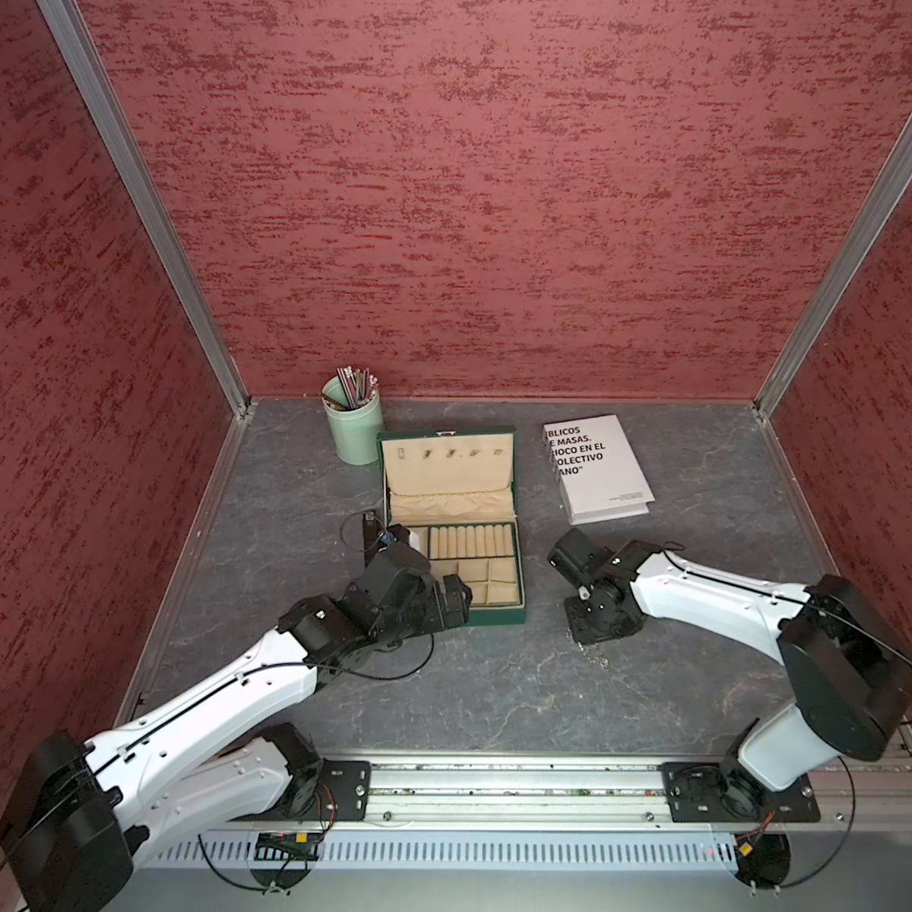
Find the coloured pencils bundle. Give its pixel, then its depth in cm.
(358, 386), 106.1 cm
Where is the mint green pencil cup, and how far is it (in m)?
(357, 432), 1.032 m
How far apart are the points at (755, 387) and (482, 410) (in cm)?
62.2
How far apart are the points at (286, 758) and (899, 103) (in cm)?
122.8
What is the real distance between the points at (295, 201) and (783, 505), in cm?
105.3
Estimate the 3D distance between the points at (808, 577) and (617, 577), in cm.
55.2
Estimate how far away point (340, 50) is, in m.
0.750
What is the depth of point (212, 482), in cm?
115.2
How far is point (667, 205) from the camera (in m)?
0.919
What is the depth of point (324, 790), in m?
0.751
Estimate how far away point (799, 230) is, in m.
0.958
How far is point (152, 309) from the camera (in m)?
0.950
